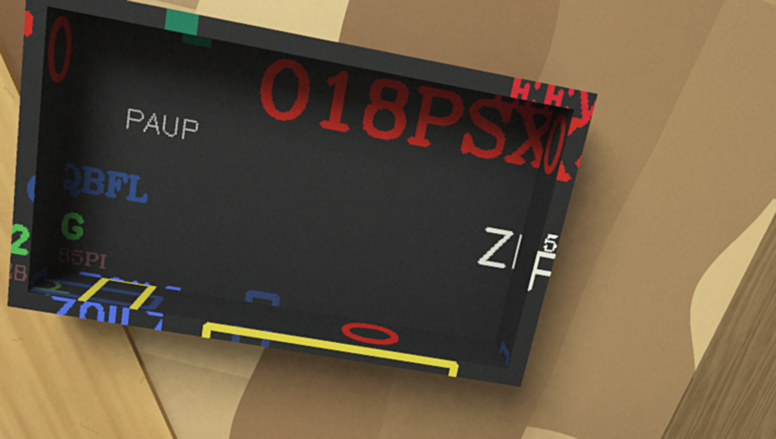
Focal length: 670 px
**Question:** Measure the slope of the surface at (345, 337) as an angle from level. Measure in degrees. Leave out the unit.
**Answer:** 89

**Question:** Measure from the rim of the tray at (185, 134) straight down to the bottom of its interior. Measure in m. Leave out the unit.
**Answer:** 0.016

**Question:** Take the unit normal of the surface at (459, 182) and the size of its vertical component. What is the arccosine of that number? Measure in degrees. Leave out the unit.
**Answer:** 0

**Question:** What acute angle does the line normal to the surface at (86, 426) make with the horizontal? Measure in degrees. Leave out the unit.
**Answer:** 90

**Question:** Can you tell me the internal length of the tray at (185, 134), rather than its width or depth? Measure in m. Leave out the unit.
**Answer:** 0.118

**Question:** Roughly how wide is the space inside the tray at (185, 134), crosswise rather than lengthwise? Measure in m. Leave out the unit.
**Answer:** 0.066

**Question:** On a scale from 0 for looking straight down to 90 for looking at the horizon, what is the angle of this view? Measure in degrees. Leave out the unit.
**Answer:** 14

